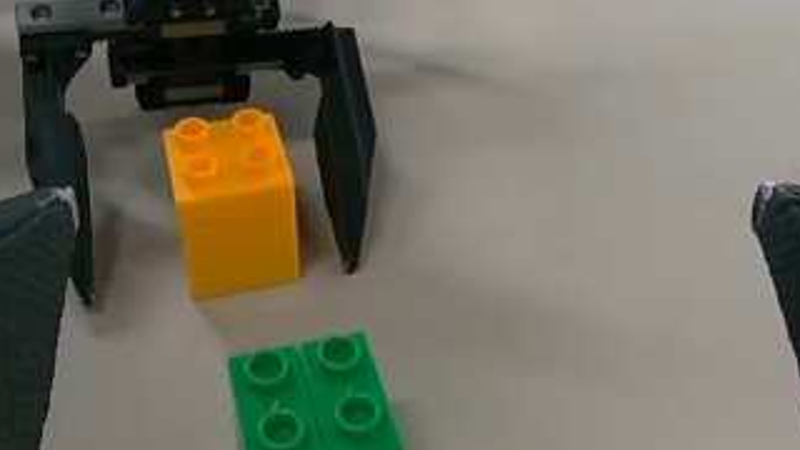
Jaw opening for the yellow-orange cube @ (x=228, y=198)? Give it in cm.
roughly 3.0 cm
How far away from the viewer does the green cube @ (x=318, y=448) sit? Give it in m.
roughly 0.181 m
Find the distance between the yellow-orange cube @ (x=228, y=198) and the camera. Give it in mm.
roughly 242 mm
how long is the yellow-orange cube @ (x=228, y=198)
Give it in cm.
roughly 4.8 cm
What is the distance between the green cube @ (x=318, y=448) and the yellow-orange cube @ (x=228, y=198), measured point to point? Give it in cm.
roughly 7.6 cm
